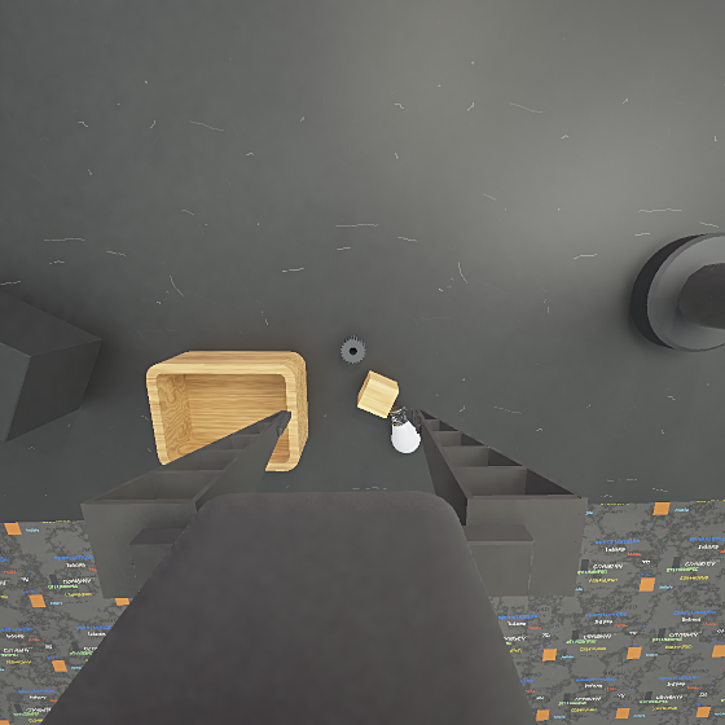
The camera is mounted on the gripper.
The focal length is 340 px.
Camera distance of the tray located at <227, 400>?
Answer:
approx. 30.0 cm
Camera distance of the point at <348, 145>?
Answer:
approx. 25.4 cm
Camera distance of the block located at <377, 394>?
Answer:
approx. 27.4 cm
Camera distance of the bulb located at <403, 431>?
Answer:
approx. 28.7 cm
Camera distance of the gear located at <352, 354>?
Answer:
approx. 27.9 cm
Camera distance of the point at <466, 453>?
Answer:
approx. 11.3 cm
